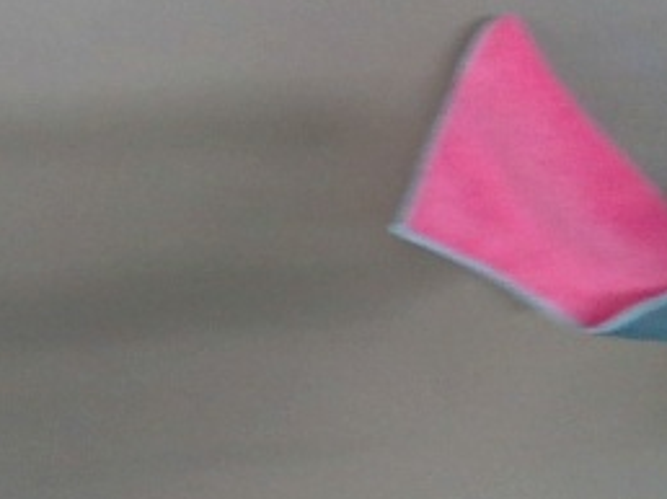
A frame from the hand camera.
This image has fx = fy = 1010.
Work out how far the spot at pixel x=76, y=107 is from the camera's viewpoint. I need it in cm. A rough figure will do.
That's 56 cm.
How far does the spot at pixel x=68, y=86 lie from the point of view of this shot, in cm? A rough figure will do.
Around 56 cm.
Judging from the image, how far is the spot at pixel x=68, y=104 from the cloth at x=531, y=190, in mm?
It's about 303 mm.
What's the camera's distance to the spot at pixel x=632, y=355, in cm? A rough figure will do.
75 cm or so.
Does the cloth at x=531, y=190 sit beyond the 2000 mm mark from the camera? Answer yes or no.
no
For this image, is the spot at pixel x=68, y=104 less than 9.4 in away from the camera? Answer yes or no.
no
